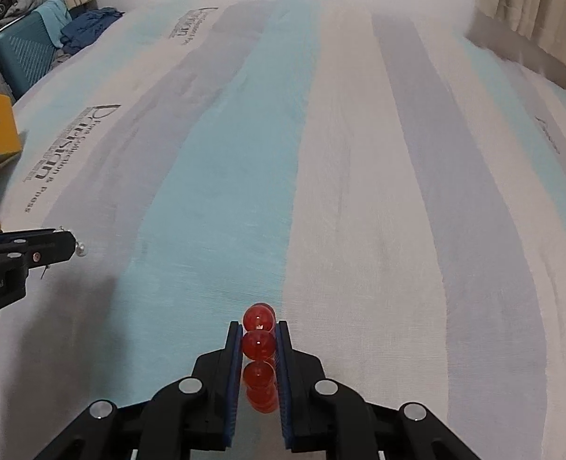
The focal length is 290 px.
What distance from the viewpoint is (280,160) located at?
331 millimetres

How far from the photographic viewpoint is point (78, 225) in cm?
26.4

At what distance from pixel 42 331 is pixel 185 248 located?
0.555 ft

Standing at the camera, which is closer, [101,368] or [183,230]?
[101,368]

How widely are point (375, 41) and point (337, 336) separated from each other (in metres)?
0.738

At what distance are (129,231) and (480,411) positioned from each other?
1.226 feet

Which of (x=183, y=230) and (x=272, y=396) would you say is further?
(x=183, y=230)

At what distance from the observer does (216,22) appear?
66.7cm

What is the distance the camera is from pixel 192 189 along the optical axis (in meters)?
0.298

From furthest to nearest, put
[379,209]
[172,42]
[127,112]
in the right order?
[172,42] > [127,112] > [379,209]

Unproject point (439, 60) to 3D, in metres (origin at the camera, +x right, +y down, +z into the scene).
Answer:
(0.422, -0.460, 0.593)

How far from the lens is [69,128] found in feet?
1.303

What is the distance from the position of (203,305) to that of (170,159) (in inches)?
7.82

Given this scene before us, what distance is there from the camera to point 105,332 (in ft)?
0.656

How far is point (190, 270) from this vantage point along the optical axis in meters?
0.240

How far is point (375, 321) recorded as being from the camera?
217 millimetres

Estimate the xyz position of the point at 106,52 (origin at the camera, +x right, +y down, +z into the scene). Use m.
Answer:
(-0.505, -0.552, 0.627)
